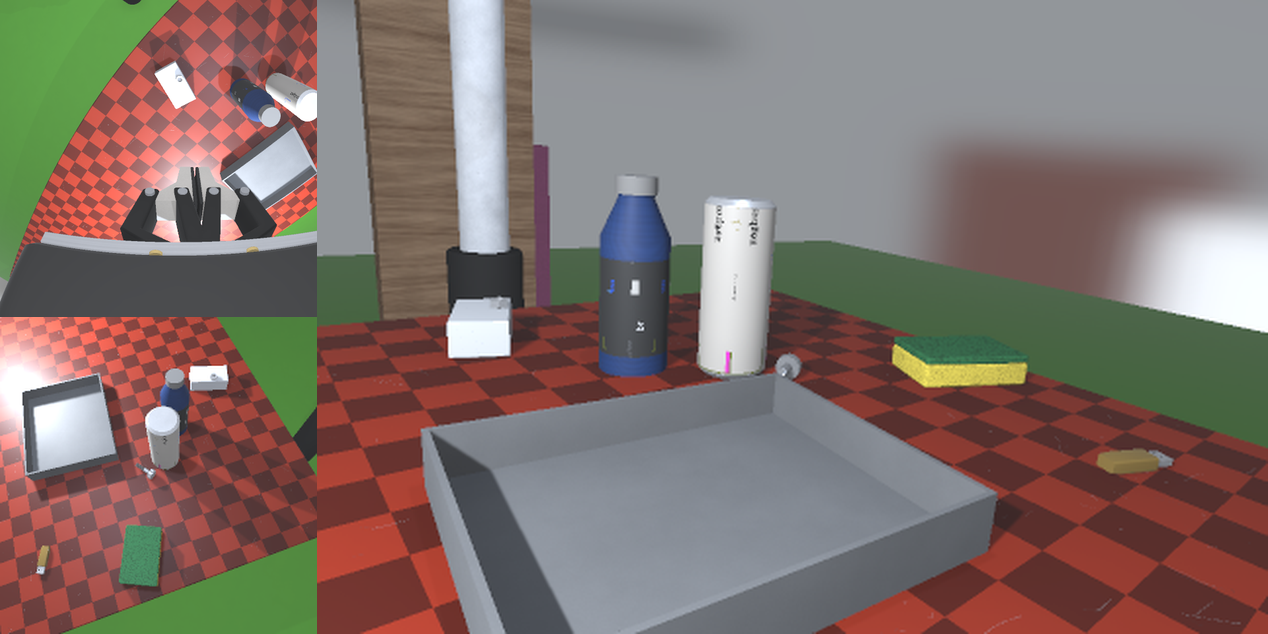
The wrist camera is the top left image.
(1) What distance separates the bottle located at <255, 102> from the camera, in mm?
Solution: 285
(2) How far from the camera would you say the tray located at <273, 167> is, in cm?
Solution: 47.5
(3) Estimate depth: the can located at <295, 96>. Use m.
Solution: 0.268
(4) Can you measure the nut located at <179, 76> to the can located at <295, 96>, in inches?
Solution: 7.7
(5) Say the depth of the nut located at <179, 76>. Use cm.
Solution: 35.1
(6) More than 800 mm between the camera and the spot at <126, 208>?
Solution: no
